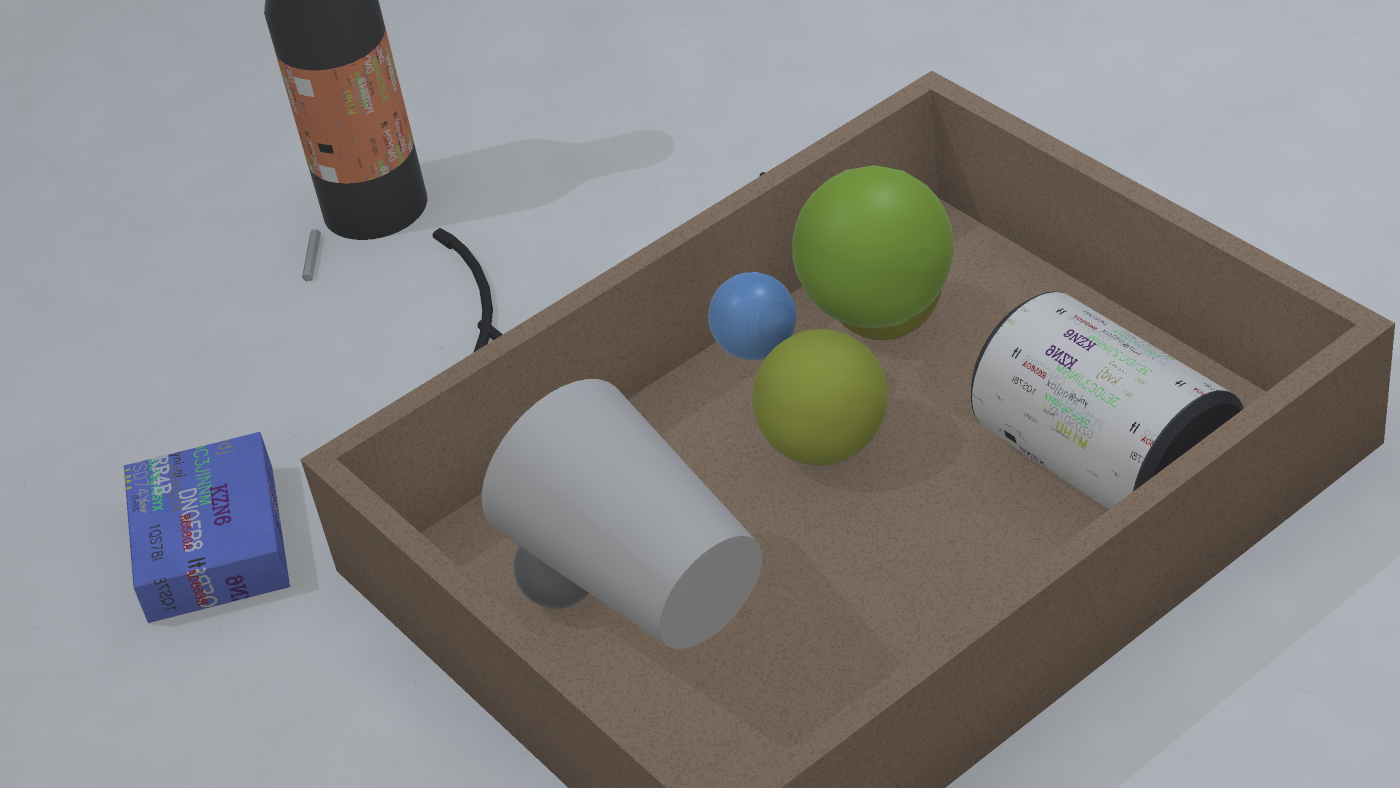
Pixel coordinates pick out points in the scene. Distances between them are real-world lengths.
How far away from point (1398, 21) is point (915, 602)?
517 millimetres

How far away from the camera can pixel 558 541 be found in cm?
103.0

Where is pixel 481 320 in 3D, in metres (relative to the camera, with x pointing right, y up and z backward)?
(-0.115, 0.039, -1.275)

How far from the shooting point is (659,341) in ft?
3.984

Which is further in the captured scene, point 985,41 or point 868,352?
point 985,41

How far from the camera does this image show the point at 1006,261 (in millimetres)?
1262

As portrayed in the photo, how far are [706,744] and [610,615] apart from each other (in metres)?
0.092

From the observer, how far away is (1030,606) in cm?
99.4

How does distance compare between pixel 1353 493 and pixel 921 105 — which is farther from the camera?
pixel 921 105

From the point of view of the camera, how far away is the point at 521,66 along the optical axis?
145.5 centimetres

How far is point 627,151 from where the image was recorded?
4.524 ft

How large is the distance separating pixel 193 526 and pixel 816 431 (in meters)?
0.301

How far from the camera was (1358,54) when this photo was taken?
4.469ft

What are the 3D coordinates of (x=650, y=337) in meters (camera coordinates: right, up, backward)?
(-0.025, 0.028, -1.208)

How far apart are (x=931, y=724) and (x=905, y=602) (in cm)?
11.5

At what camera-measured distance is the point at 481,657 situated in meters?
1.046

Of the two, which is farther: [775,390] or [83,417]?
[83,417]
